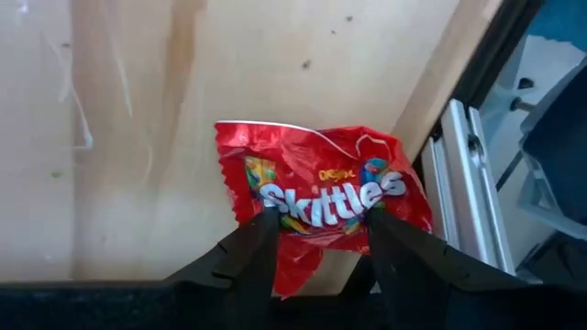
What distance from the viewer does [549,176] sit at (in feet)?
2.733

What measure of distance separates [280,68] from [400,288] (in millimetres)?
71

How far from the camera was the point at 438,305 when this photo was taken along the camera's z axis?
0.062 m

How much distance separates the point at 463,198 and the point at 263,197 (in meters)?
0.077

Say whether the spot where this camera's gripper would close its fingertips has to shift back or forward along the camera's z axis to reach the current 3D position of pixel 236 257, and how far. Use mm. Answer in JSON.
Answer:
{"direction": "back", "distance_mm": 42}

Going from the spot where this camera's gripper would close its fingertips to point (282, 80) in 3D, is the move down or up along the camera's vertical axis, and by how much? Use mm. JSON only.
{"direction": "up", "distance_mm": 46}

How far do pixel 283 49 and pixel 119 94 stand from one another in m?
0.046

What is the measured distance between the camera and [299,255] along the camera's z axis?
0.362 feet

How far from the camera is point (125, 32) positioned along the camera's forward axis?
0.233 feet

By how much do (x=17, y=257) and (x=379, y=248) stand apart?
0.356 ft

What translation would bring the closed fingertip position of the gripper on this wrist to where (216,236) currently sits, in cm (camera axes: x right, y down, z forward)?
(-3.9, 0.6, 0.0)

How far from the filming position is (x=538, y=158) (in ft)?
2.578

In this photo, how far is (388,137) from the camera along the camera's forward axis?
100mm

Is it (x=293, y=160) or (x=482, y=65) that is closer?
(x=293, y=160)

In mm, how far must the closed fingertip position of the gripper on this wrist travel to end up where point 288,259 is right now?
20

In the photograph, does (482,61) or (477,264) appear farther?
(482,61)

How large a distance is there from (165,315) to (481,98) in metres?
0.137

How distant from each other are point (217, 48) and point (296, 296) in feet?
0.375

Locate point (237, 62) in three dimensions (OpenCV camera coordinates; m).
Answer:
(-0.017, -0.030, 0.084)

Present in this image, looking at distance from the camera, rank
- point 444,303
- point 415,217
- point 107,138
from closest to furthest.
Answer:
1. point 444,303
2. point 107,138
3. point 415,217

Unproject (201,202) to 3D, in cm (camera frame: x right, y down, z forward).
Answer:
(-3.2, 1.2, 10.1)

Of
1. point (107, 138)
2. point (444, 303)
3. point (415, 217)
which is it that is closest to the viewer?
point (444, 303)

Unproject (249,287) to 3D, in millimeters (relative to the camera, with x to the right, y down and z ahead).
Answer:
(-10, 26, 64)

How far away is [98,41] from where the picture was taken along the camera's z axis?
0.070m

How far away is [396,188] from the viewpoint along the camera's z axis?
100 millimetres

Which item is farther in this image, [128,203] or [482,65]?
[482,65]

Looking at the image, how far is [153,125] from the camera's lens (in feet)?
0.274
